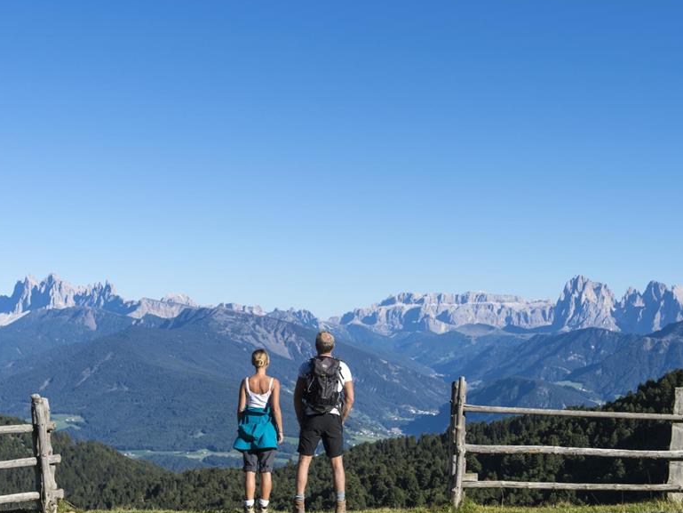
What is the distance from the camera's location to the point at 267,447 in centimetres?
1239

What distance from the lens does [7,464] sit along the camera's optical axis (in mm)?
13589

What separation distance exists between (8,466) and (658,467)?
73.8 m

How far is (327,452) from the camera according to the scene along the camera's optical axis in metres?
12.4

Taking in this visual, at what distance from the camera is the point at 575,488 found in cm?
1463

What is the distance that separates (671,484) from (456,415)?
4.85 metres

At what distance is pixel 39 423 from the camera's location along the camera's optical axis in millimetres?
13406

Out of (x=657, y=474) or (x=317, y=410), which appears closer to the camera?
(x=317, y=410)

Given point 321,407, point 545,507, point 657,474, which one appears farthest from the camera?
point 657,474

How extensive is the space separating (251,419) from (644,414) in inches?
344

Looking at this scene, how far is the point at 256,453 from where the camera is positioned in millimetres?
12508

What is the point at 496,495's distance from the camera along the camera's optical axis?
7417cm

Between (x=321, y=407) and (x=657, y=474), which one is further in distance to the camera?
(x=657, y=474)

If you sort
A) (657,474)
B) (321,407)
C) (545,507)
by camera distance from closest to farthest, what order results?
1. (321,407)
2. (545,507)
3. (657,474)

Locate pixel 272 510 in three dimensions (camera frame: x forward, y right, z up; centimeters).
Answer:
(1431, -130, -476)

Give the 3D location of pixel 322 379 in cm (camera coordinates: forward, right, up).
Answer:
(1195, -29, -193)

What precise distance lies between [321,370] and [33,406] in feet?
16.7

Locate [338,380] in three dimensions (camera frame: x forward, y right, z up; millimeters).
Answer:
(12022, -45, -1950)

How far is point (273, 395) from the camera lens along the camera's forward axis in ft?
40.2

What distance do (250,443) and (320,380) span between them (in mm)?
1625

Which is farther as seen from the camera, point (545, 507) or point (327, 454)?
point (545, 507)

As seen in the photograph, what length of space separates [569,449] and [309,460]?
5701 mm

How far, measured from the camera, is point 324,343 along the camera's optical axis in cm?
1205
